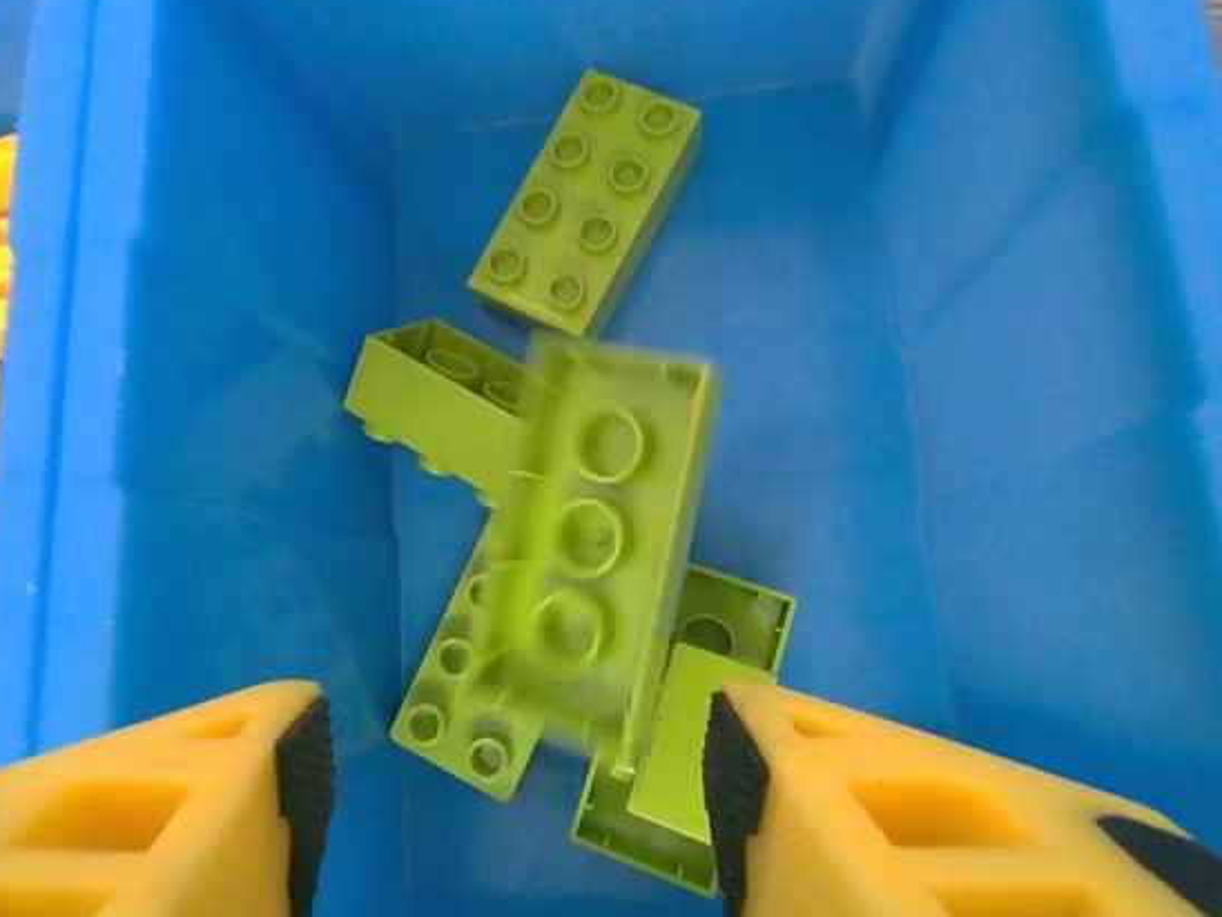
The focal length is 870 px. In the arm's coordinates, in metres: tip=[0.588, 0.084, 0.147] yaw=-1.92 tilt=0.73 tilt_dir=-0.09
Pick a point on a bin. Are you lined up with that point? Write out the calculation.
Bin: pixel (199, 311)
Spot straight below the gripper: (594, 682)
Offset right in the picture ≈ -0.058 m
Offset up in the picture ≈ 0.059 m
Picture right, in the arm's axes = (cos(yaw), sin(yaw)) = (cos(-1.92), sin(-1.92)) = (-0.342, -0.940)
Picture up, in the arm's axes = (-sin(yaw), cos(yaw)) = (0.940, -0.342)
Move = offset right × picture right + offset up × picture up = -0.058 × (-0.342, -0.940) + 0.059 × (0.940, -0.342) = (0.075, 0.034) m
Target = tip + move = (0.588, 0.084) + (0.075, 0.034) = (0.663, 0.118) m
Length of the move = √(0.075² + 0.034²) = 0.082 m
Lined up (within 0.02 m)? 0.082 ≥ 0.02, so no
